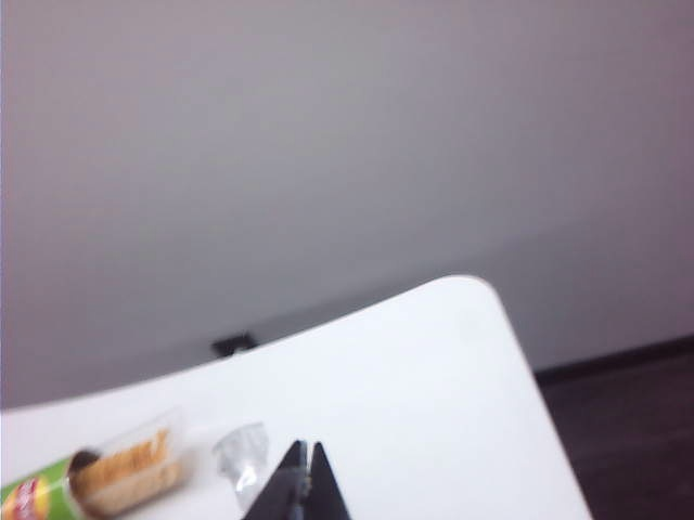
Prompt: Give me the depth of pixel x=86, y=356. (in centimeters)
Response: 106.2 centimeters

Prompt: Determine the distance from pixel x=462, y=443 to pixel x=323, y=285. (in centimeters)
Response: 58.6 centimeters

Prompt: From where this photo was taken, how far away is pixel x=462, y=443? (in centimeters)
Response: 38.8 centimeters

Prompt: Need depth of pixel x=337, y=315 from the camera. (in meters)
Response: 1.002 meters

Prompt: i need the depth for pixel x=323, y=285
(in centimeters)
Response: 94.9 centimeters

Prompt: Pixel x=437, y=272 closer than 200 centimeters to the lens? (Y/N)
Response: Y

